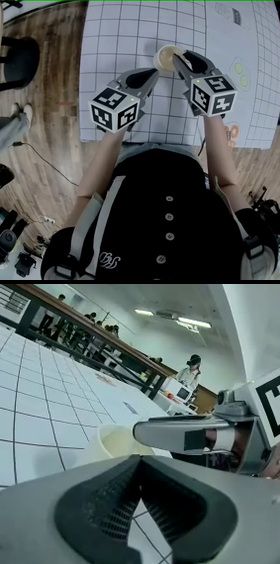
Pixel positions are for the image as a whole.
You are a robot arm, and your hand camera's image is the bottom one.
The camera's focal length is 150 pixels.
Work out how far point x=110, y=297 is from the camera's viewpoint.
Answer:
Roughly 403.1 cm.
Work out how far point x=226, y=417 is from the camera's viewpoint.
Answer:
Roughly 15.4 cm.
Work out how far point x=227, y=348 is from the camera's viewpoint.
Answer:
Roughly 395.1 cm.
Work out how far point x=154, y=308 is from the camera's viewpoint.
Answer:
Roughly 426.8 cm.
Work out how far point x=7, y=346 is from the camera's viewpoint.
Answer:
Roughly 32.9 cm.
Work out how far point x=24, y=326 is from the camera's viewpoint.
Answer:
Roughly 55.1 cm.
